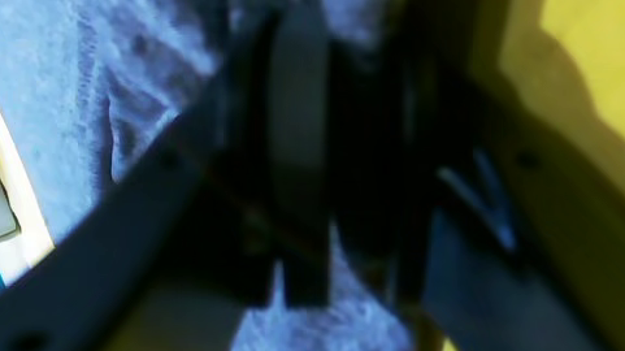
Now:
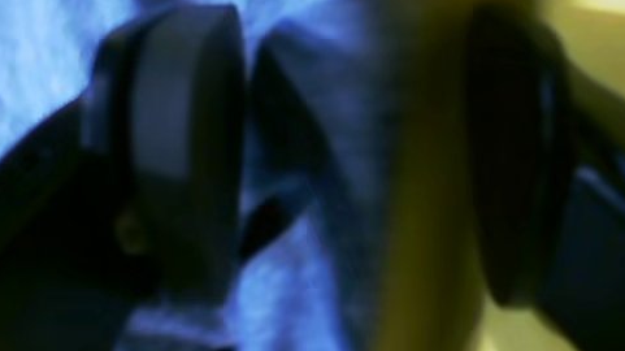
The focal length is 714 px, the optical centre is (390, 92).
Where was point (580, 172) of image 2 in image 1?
on the gripper
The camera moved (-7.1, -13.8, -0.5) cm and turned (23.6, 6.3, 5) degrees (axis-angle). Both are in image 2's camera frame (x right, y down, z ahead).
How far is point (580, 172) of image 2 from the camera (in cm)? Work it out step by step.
Same point in image 1: it moves with the camera, so can't triangulate
Depth by eye ≈ 8.3 cm
